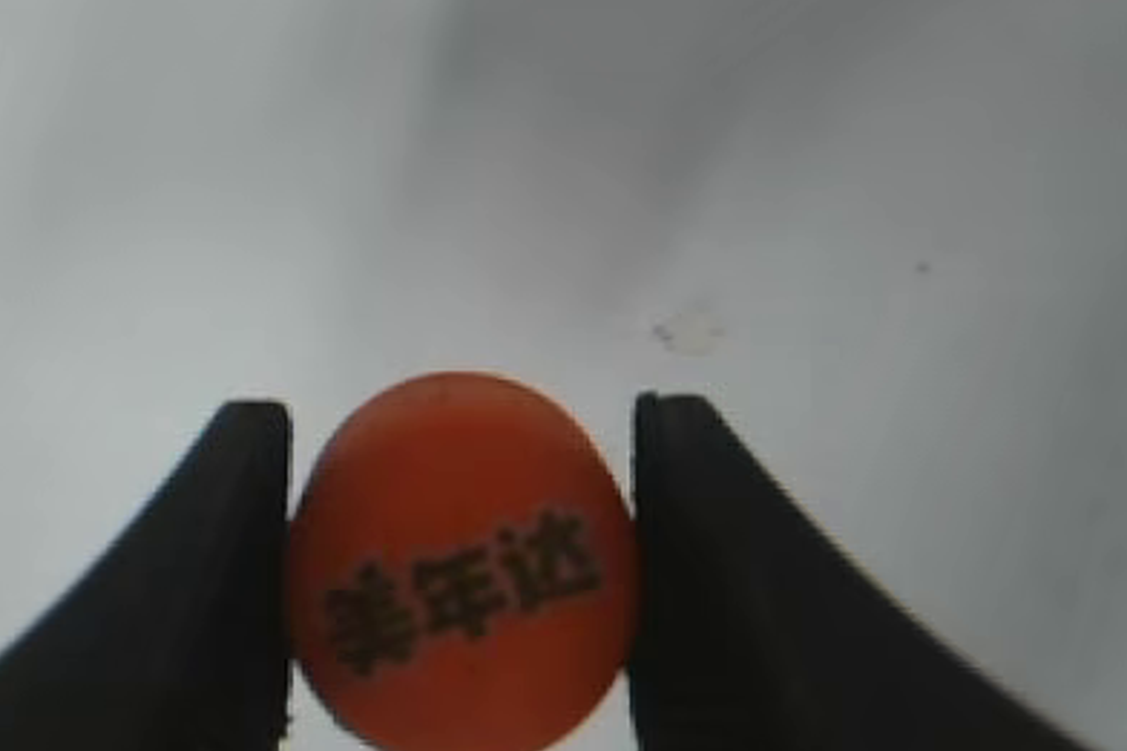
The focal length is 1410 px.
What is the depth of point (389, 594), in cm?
10.3
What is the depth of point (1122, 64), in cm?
14.9
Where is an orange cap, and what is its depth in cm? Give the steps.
Position in the image: (464, 571)
Endpoints: (288, 571), (636, 571)
Apparent size = 636 − 288 = 348 px
Actual size ≈ 2.6 cm
Distance = focal length × actual size / apparent size = 1410 × 2.6 / 348 = 10.5 cm
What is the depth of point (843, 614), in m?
0.085
